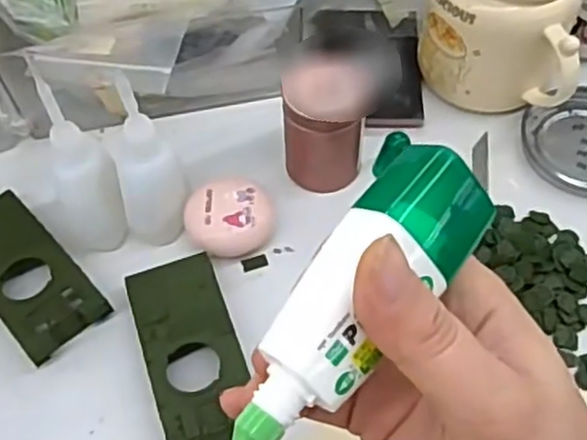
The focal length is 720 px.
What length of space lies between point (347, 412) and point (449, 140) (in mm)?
242

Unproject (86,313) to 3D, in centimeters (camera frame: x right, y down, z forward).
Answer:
(-10.4, 4.7, 36.4)

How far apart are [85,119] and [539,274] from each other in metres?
0.28

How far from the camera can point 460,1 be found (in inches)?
15.44

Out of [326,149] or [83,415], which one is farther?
[326,149]

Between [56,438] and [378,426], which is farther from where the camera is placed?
[56,438]

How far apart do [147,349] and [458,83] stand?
235 mm

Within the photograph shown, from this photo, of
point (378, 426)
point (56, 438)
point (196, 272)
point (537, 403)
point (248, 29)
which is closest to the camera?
point (537, 403)

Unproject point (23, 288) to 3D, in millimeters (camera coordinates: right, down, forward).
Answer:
(-148, 38, 396)

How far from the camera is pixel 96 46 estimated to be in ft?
1.25

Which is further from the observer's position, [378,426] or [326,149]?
[326,149]

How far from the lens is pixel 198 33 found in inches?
16.38

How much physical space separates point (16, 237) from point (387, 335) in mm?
279

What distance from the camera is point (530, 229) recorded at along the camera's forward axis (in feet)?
1.29

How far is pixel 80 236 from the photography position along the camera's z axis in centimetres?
38.5

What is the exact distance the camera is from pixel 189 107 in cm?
46.3

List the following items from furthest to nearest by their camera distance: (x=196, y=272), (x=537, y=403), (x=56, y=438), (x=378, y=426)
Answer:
(x=196, y=272) → (x=56, y=438) → (x=378, y=426) → (x=537, y=403)

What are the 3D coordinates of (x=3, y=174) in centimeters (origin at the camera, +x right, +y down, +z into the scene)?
(-17.4, -2.7, 43.2)

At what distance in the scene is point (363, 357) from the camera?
0.19 m

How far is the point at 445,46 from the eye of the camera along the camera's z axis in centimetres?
41.6

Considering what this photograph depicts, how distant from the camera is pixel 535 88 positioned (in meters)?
0.43

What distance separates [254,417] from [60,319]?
0.678ft

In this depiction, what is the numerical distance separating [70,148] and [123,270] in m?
0.07
